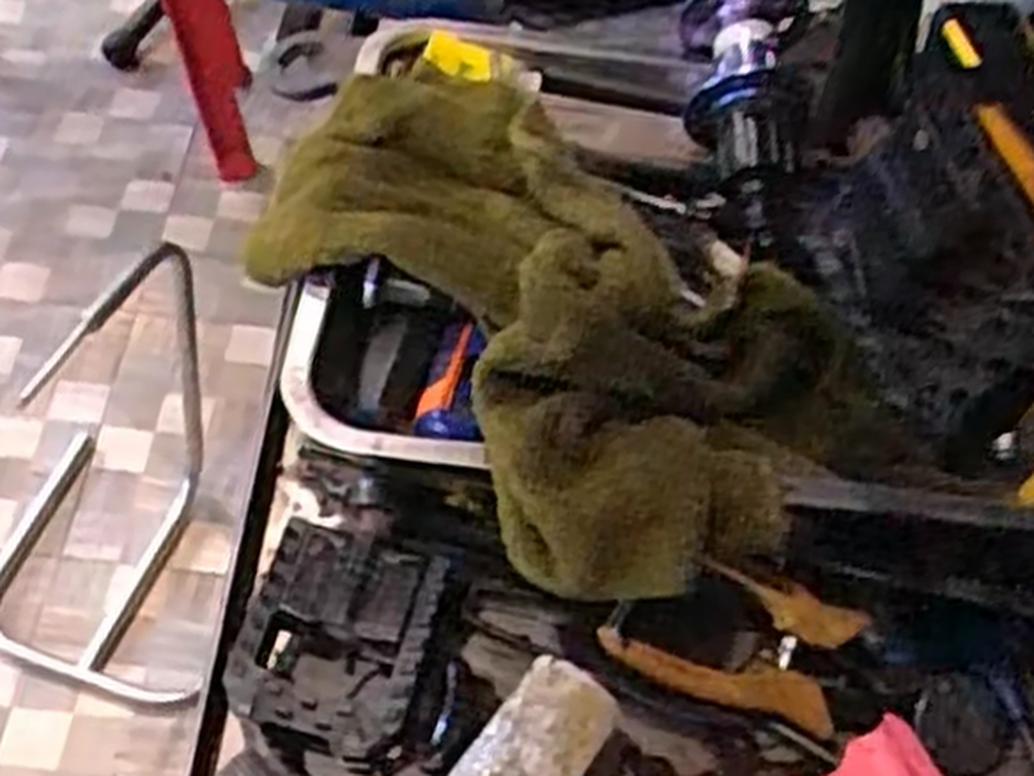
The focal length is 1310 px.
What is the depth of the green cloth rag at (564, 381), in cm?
53.9
